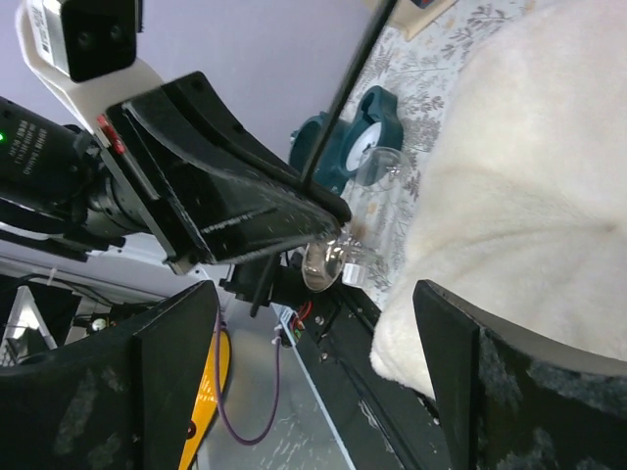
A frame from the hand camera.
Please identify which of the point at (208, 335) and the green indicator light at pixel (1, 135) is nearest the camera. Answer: The nearer one is the point at (208, 335).
